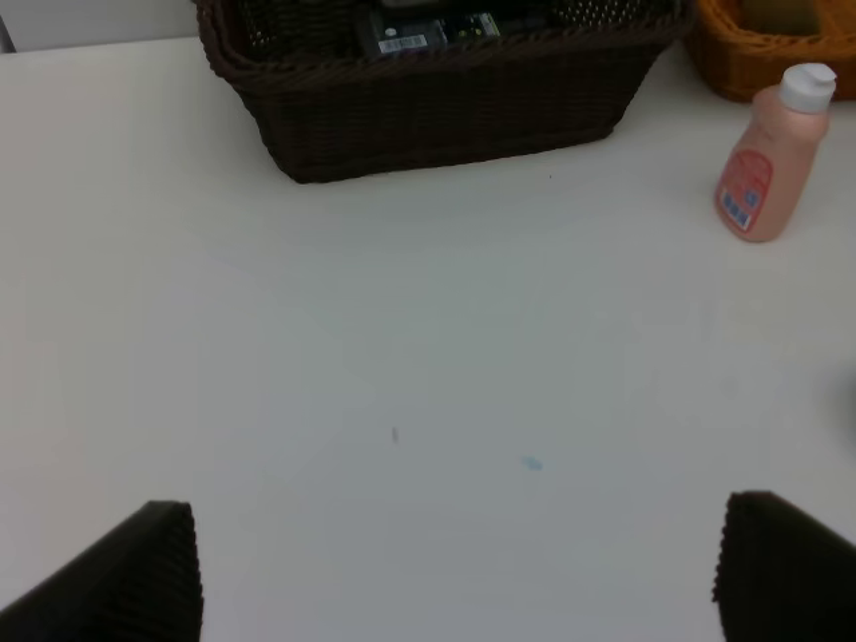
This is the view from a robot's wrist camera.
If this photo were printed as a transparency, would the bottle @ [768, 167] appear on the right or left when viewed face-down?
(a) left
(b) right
(a)
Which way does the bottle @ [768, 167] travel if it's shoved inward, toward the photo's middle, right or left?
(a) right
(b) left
(b)
